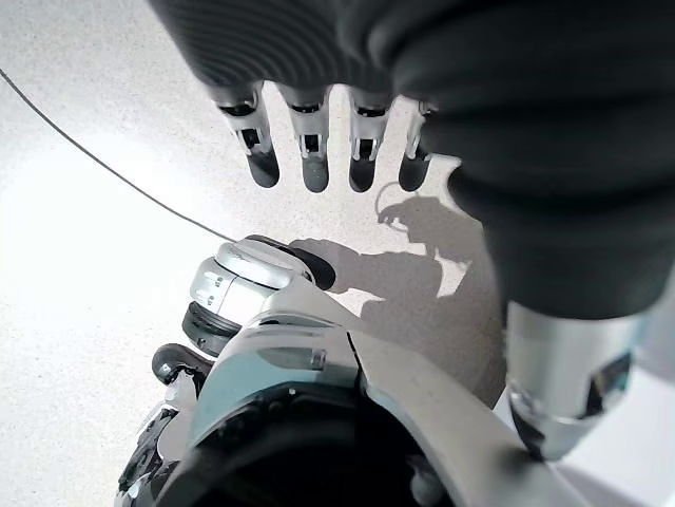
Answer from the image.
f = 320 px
1. Say which is more distant from the camera: the surface at (456, 279) or the surface at (152, 314).
The surface at (456, 279), it's more distant.
2. Is the surface at (171, 335) more distant from the camera than 30 in? Return a boolean.
False
3. If I'm looking through this camera, how far away is the surface at (484, 315) (inches)? A rough figure will do.
I'd estimate 29 in.
4. Estimate the real-world distance between the surface at (484, 315) and the surface at (171, 335). Report lengths in inches. A rough figure will do.
The distance is about 26 in.
5. Tell me if the surface at (335, 138) is beyond 40 in from the camera. Return a boolean.
False
6. What is the distance between the surface at (117, 69) and the surface at (335, 138), measured point to point (inches)? A rough figure will do.
About 15 in.
7. distance from camera to the surface at (117, 69) (inches)? A rough figure will do.
Around 21 in.
8. Give the 3D distance separating the surface at (39, 150) and the surface at (152, 314). Report lengths in inches. A rough figure will do.
Around 13 in.
